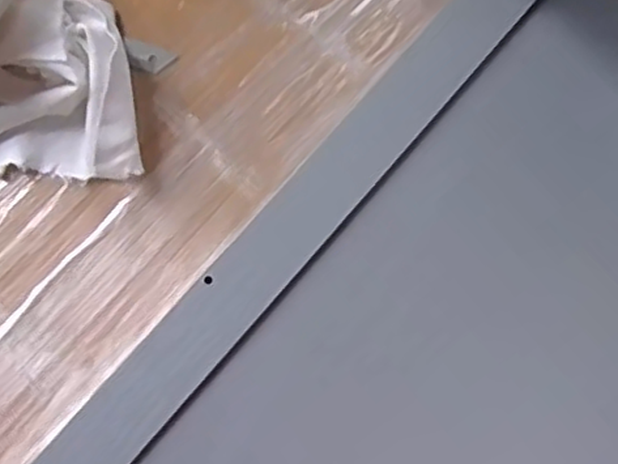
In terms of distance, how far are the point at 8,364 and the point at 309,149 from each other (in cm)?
21.6

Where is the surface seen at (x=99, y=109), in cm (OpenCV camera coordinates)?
(-12.0, -7.1, 42.3)

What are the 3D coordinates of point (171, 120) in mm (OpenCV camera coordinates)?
(-84, -68, 452)

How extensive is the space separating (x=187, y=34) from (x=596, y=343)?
38.1 cm

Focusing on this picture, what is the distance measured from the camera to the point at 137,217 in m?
0.438

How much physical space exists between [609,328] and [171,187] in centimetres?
34.9

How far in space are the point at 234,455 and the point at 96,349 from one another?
214 millimetres

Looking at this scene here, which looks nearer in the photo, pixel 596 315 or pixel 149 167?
pixel 149 167

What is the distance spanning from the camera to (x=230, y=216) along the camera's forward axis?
17.53 inches

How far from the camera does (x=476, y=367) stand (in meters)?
0.624

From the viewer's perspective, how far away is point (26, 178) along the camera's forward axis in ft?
1.451

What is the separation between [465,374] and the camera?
628 mm

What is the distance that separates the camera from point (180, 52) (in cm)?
47.5

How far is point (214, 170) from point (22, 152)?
0.116 m

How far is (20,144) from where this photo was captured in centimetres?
43.9

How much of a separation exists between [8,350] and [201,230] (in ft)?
0.427

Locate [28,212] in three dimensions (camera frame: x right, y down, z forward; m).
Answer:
(-0.169, -0.012, 0.439)

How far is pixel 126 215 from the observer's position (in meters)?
0.438

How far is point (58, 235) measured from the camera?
0.438 metres

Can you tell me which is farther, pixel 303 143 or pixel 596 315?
pixel 596 315

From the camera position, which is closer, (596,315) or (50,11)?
(50,11)
